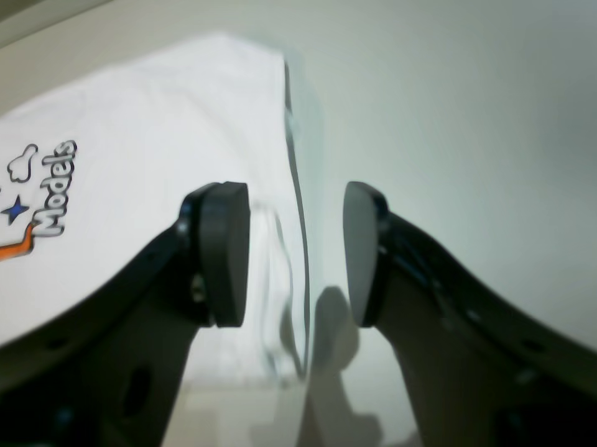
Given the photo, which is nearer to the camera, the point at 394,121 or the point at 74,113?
the point at 394,121

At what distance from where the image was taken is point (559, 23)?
0.735 feet

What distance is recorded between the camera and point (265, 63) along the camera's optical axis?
284mm

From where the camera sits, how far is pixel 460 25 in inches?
9.69

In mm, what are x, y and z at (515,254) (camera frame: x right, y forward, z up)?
(122, 185, -18)

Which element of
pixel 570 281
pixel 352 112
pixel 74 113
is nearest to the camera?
pixel 570 281

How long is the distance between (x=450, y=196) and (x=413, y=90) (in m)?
0.084

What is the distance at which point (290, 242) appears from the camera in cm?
23.1

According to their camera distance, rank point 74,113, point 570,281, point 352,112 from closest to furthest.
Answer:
point 570,281 → point 352,112 → point 74,113

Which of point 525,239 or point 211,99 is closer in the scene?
point 525,239

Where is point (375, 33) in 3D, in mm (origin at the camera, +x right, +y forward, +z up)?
(61, 265, 149)

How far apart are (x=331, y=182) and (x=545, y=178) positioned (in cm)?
13.0

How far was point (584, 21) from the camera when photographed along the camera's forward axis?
219 millimetres

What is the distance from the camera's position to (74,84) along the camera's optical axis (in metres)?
0.359

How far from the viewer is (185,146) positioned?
287 millimetres

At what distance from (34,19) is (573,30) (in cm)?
57.7

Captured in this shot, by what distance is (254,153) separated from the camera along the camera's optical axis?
0.263 metres

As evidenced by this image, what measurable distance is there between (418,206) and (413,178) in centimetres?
2.0

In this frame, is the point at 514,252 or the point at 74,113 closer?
the point at 514,252

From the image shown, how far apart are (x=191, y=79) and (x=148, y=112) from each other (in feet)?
0.162

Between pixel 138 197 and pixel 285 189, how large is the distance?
5.04 inches

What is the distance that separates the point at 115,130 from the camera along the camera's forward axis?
12.55 inches

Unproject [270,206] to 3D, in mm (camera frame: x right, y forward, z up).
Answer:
(-20, 244, 12)
